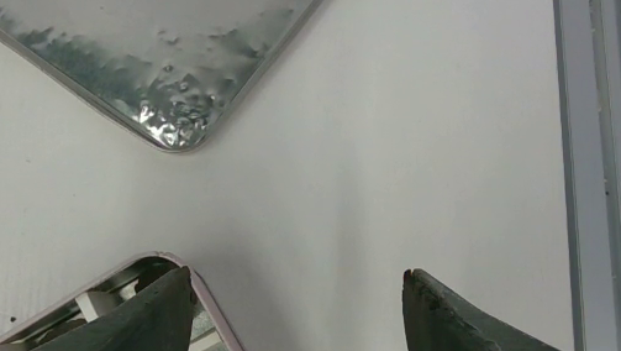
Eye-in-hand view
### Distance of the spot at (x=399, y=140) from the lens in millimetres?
312

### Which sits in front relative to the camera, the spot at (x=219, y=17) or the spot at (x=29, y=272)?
spot at (x=29, y=272)

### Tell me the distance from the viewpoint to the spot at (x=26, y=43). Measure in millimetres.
306

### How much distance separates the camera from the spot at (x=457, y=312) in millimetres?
106

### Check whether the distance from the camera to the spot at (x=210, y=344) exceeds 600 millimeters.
no

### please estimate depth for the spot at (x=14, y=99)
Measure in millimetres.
298

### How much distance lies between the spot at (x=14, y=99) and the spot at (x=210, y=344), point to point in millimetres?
174

